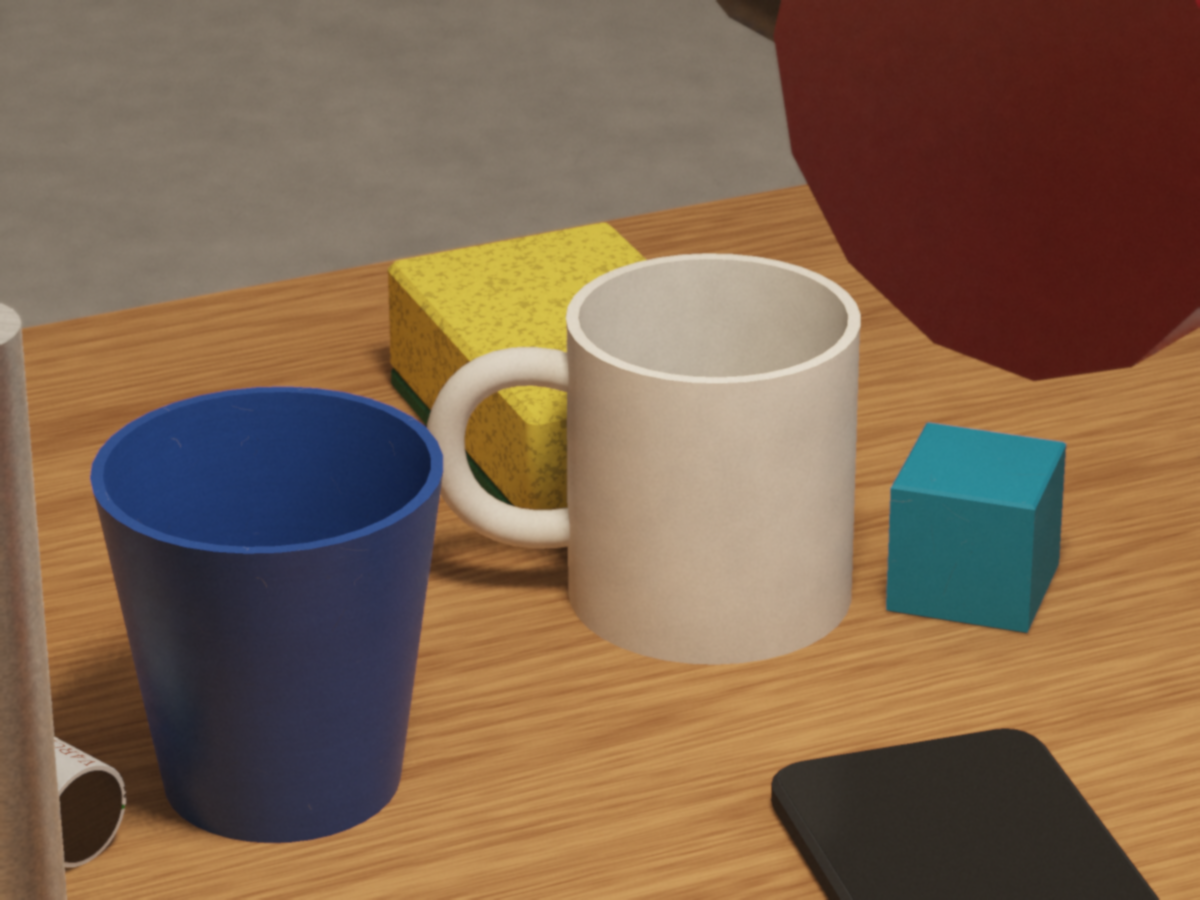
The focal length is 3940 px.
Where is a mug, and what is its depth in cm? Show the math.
Pixel: (688, 462)
Endpoints: (635, 652), (647, 261)
Size in pixels = √((647 - 635)² + (652 - 261)²) = 391 px
Physical size ≈ 10.3 cm
Depth = focal length · physical size / size in pixels = 3940 · 10.3 / 391 = 103.8 cm
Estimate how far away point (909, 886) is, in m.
0.91
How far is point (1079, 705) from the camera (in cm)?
99.3
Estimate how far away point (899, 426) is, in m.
1.13
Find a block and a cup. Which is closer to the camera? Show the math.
Block: pixel (975, 527), depth ≈ 101.4 cm
Cup: pixel (273, 629), depth ≈ 90.0 cm
Compare the depths: 90.0 < 101.4
Closer to the camera: cup
